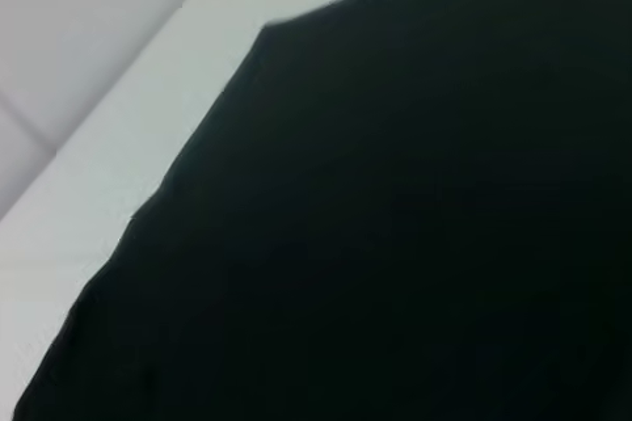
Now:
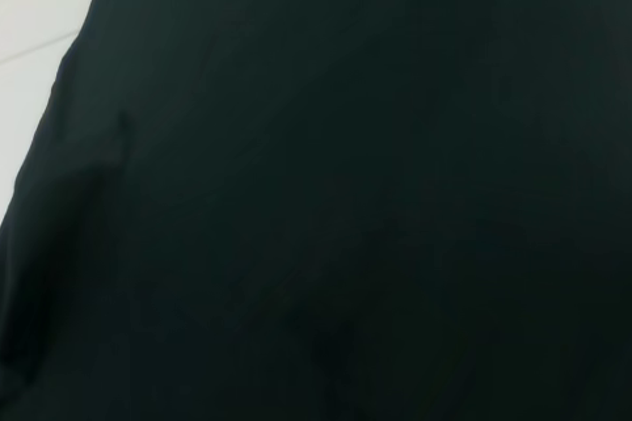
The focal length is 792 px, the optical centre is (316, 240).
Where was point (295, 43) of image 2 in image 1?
[352, 344]
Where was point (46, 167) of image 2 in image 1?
[46, 414]
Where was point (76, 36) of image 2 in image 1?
[102, 263]
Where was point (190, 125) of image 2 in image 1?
[221, 408]
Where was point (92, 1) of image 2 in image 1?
[125, 230]
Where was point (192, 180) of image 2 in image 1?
out of view
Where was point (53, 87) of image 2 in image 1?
[68, 316]
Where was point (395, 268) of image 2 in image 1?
out of view
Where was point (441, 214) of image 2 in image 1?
out of view
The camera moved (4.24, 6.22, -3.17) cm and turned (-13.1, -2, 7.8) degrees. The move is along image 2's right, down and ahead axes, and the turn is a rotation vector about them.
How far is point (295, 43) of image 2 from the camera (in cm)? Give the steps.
Match in image 1: (352, 344)
Lens distortion: small
With the camera's turn undone = (352, 344) rotated by (13.1, 2, -7.8) degrees = (381, 155)
Shift in y = 155 - 43 = 112 px
Pixels from centre = 155 - 240 = -85 px
Depth = (focal length * move down - pixels from centre * move ahead) / shift = (792 * 6.22 - (-85) * (-3.17)) / 112 = (4926.24 - 269.45) / 112 = 4656.79 / 112 = 41.6 cm
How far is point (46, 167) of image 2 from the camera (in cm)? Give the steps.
Match in image 1: (46, 414)
Lens distortion: small
With the camera's turn undone = (46, 414) rotated by (13.1, 2, -7.8) degrees = (96, 261)
Shift in y = 261 - 167 = 94 px
Pixels from centre = 261 - 240 = 21 px
Depth = (focal length * move down - pixels from centre * move ahead) / shift = (792 * 6.22 - 21 * (-3.17)) / 94 = (4926.24 - (-66.57)) / 94 = 4992.81 / 94 = 53.1 cm
